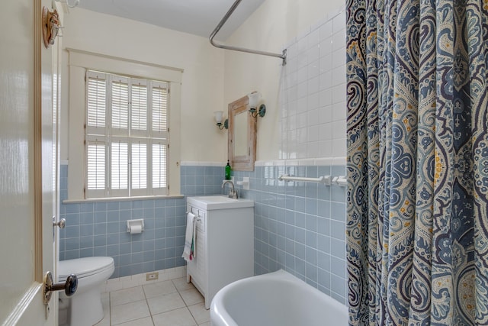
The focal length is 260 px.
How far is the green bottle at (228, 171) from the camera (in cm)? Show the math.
Opposite edges: (228, 159), (228, 180)
Physical size ≈ 24.1 cm
Size in the image = 180 - 159 = 21 px
Depth = focal length · physical size / size in the image = 260 · 24.1 / 21 = 298.4 cm
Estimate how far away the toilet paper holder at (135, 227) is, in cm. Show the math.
Opposite edges: (126, 226), (144, 226)
Physical size ≈ 18.7 cm
Size in the image = 144 - 126 = 18 px
Depth = focal length · physical size / size in the image = 260 · 18.7 / 18 = 270.1 cm
